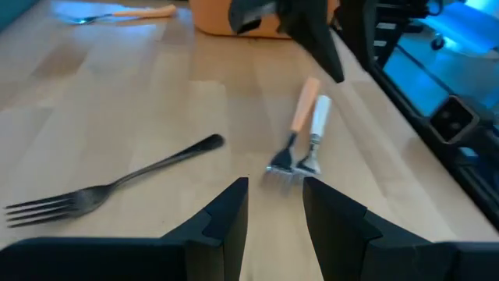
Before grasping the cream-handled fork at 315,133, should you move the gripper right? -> yes
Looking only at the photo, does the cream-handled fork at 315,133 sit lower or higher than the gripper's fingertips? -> higher
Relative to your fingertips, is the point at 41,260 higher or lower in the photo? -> lower
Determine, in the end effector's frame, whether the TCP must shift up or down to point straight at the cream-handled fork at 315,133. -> down
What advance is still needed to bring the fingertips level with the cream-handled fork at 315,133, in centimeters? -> about 17.3 cm
